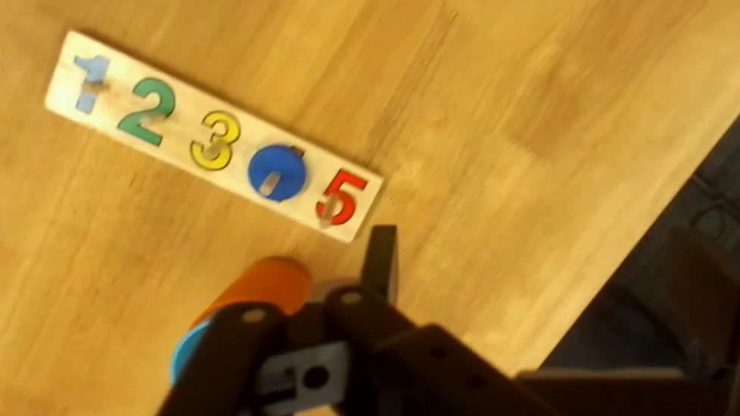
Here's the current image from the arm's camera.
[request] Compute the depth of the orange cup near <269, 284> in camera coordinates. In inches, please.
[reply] 14.0
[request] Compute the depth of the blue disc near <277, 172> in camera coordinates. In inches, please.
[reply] 14.4
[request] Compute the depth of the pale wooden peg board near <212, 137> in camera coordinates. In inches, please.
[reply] 14.4
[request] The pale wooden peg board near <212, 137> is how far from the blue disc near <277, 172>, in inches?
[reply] 1.9
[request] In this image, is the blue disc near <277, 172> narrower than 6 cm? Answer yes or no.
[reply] yes
